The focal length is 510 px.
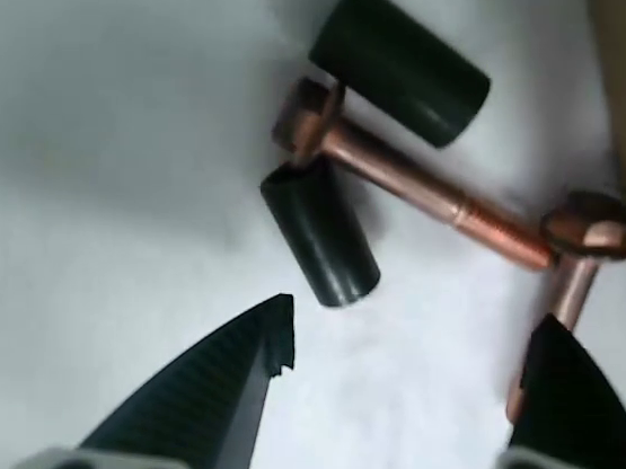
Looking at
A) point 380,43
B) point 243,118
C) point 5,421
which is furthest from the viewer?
point 5,421

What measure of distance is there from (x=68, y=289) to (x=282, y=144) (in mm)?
78

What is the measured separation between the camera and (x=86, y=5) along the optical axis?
0.360 feet

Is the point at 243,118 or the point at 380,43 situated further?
the point at 243,118

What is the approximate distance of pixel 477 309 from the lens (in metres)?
0.14

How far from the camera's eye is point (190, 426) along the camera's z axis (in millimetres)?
89

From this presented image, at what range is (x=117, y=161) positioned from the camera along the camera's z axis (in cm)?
12.6

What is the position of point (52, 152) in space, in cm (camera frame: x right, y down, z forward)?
(-6.3, -2.0, 12.6)

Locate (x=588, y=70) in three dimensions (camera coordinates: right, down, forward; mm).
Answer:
(59, -35, 108)

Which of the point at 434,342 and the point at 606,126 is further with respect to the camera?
the point at 434,342

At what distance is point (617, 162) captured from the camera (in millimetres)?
117

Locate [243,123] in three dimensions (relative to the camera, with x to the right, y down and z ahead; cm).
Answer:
(-1.6, -2.6, 11.9)

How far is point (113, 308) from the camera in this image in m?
0.15

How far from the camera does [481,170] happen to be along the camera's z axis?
0.395ft

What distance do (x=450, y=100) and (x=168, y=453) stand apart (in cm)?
8.2

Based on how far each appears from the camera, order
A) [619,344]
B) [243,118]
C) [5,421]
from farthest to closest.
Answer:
[5,421], [619,344], [243,118]

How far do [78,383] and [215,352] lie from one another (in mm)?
78

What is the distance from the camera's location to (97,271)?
0.466ft

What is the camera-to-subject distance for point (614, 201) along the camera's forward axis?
0.379ft

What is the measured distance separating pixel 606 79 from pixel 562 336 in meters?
0.06

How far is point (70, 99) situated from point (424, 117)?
8.1cm

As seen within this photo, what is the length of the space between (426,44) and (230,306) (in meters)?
0.09
